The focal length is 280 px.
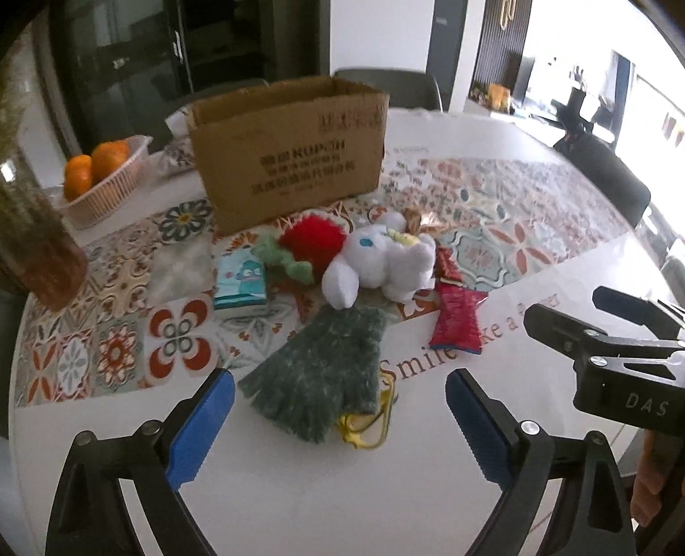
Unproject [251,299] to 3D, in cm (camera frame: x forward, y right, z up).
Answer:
(24.8, -8.6, -2.0)

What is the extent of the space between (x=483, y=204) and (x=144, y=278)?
51.5cm

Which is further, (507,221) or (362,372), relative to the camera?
(507,221)

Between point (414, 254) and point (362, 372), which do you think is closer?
point (362, 372)

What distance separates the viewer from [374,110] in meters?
0.28

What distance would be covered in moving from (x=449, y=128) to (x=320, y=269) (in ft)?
1.97

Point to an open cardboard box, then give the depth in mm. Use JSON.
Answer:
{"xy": [289, 156], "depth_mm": 290}

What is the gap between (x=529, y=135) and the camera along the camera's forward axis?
2.333ft

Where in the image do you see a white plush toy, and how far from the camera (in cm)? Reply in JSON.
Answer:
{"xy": [381, 263], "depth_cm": 24.6}

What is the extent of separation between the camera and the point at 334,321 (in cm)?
23.4

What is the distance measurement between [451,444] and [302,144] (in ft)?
1.12

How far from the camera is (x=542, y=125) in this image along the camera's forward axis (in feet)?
7.09

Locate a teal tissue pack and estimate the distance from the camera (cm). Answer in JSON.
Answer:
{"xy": [240, 282], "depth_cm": 25.8}

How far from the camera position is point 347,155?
32.3cm

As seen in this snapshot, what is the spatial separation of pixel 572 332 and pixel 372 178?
1.085ft

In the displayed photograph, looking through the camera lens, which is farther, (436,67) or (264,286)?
(436,67)

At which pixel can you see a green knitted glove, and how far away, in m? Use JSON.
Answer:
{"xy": [318, 377], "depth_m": 0.200}

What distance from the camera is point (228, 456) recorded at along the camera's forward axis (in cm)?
18.4

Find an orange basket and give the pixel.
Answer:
[102, 179]

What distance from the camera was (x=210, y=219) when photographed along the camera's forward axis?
1.178 ft

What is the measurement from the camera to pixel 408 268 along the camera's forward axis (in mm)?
243

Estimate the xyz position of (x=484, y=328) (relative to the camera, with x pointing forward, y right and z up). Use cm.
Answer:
(26.5, 15.4, -5.3)
